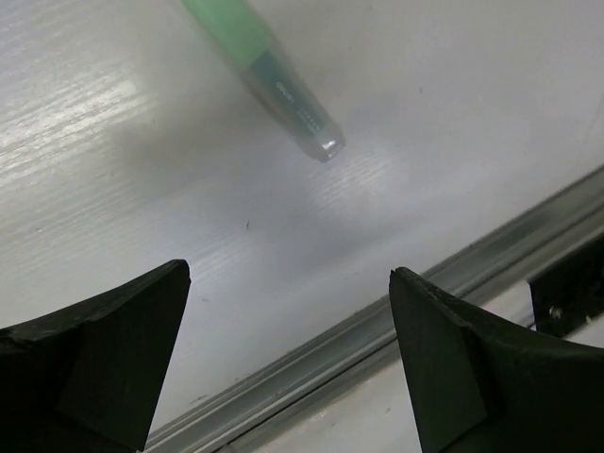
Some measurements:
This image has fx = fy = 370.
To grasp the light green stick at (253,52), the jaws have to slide left.
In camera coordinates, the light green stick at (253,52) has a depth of 0.19 metres.
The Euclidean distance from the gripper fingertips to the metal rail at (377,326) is 0.19 metres.
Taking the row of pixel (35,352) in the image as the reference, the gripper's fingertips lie above it.
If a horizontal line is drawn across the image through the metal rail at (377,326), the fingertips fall above it.
